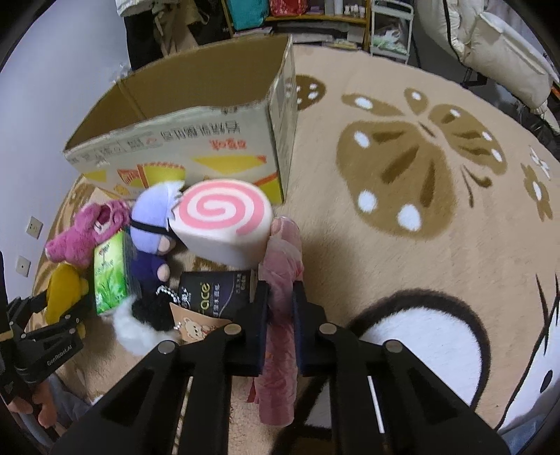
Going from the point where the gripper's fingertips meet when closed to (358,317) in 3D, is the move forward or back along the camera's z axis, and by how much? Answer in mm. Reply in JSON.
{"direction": "forward", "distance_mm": 22}

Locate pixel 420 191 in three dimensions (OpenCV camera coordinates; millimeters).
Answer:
(147, -42, 188)

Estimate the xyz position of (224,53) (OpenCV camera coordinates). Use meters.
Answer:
(-0.060, -0.195, 0.169)

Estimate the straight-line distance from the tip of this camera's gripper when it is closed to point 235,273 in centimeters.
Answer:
4.3

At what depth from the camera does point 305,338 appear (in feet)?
0.23

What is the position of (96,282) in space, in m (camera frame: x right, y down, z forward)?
(-0.179, 0.050, 0.151)

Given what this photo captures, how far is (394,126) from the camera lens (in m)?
0.22

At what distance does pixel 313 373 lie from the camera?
61 mm

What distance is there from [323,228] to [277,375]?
0.416ft

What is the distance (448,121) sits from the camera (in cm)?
22.4

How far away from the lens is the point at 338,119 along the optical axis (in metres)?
0.23

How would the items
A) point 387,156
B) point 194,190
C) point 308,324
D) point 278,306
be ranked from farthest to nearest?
point 387,156
point 194,190
point 278,306
point 308,324

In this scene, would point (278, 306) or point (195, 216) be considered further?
point (195, 216)

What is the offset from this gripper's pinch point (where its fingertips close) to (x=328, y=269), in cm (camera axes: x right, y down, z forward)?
(3.8, -0.6, 4.1)

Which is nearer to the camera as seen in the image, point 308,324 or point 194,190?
point 308,324

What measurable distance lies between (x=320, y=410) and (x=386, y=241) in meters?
0.15

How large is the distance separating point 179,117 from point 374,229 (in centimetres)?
17.4

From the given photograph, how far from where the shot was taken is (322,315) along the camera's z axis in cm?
8.5

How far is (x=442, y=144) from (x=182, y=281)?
1.098 feet

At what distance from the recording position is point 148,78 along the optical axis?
7.44 inches

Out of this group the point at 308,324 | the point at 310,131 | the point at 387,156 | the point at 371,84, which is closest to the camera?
the point at 308,324

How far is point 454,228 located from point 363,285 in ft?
0.40

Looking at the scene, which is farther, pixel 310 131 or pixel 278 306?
pixel 310 131

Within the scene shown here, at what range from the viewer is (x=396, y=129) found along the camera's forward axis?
221 mm

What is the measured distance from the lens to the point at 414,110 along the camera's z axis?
0.775ft

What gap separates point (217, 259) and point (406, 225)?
0.558 feet

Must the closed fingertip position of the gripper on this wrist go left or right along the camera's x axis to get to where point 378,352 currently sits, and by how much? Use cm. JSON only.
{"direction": "right", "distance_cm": 3.4}
